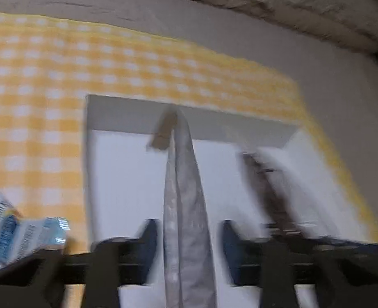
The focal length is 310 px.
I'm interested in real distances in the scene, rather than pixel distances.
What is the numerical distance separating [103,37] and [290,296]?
0.511 meters

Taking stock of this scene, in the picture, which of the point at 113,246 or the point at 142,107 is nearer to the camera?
the point at 113,246

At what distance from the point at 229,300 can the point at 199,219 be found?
0.543 ft

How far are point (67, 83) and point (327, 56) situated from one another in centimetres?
90.9

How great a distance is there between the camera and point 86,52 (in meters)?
0.444

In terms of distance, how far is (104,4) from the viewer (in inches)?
23.13

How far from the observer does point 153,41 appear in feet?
1.774

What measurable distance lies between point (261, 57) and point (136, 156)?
19.22 inches

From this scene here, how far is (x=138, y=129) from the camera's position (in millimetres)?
363

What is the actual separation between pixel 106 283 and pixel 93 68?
1.327ft

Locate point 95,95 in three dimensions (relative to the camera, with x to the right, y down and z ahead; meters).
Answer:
(-0.099, -0.062, 0.312)

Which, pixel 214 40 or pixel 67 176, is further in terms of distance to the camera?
pixel 214 40

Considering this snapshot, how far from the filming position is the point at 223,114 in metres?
0.392

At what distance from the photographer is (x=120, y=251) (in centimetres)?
10.0

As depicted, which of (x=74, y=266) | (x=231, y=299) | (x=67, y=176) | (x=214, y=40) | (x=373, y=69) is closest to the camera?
(x=74, y=266)

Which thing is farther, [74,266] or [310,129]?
[310,129]

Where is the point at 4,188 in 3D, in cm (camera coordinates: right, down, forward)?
(-17.6, 3.2, 25.3)

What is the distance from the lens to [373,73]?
42.81 inches

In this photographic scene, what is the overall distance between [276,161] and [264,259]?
373 mm

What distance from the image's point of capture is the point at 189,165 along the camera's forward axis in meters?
0.156

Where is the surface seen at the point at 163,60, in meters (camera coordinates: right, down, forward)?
(-0.043, -0.161, 0.511)

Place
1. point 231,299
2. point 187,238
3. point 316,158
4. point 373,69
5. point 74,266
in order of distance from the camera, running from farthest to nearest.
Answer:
point 373,69 → point 316,158 → point 231,299 → point 187,238 → point 74,266

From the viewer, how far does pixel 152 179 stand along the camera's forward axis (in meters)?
0.331
